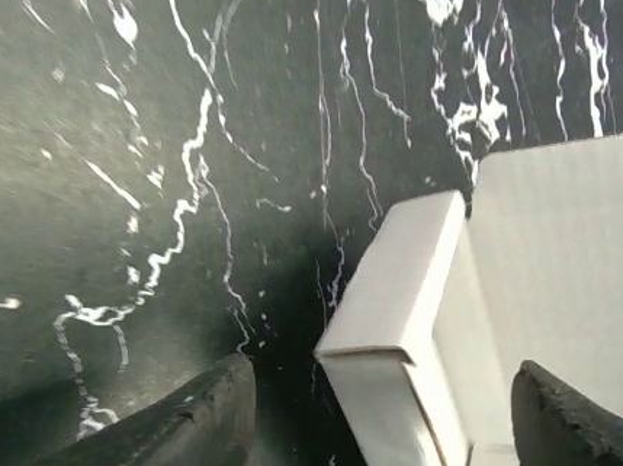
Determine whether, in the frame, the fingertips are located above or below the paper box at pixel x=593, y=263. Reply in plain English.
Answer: The fingertips appear below the paper box at pixel x=593, y=263 in the frame.
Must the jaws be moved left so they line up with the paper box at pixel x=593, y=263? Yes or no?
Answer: No
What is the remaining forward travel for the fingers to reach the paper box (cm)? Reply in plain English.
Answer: Measured along the approach axis, the fingertips are short of the paper box by 6.2 centimetres.
